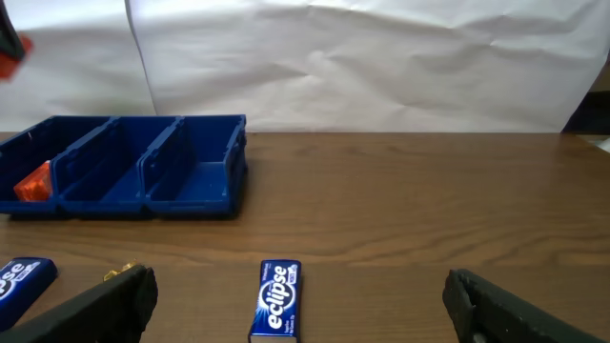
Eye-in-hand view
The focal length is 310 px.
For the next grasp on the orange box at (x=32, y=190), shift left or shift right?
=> Left.
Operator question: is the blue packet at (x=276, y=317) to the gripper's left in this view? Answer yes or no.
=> Yes.
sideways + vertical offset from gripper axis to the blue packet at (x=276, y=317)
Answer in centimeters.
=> You'd move 2.3 cm left and 14.3 cm down.
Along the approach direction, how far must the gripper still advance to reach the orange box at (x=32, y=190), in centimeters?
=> Around 25.5 cm to go.
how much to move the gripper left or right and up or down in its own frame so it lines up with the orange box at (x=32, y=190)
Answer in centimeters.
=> Move the gripper 34.6 cm left and 12.9 cm down.
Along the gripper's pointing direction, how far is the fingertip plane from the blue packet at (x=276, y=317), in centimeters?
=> About 9.0 cm.
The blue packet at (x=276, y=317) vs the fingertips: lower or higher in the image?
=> In the image, the blue packet at (x=276, y=317) appears lower than the fingertips.
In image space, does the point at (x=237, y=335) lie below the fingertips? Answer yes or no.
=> Yes.
